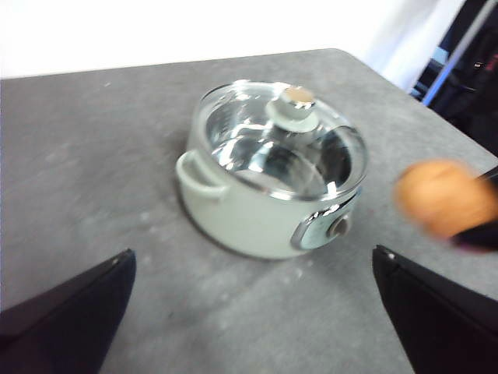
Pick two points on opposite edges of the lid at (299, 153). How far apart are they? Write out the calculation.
Actual span ≈ 23.2 cm
Opposite edges: (210, 91), (352, 189)
Span in the image = √((352 - 210)² + (189 - 91)²) = 173 px
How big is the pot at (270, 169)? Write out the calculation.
Actual span ≈ 22.0 cm
Opposite edges: (187, 146), (357, 194)
Span in the image = √((357 - 187)² + (194 - 146)²) = 177 px
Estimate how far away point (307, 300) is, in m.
0.458
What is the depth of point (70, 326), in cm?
9.1
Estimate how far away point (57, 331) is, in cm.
8.6
